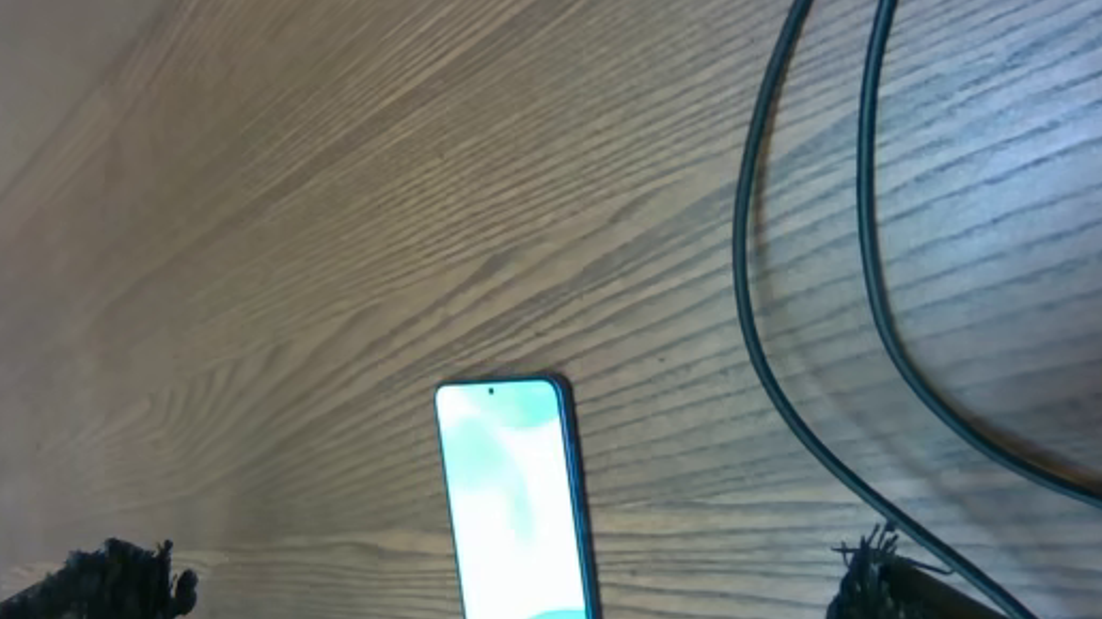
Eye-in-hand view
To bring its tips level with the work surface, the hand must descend 17.9 centimeters.
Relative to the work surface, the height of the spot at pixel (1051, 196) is 0.0 centimeters.
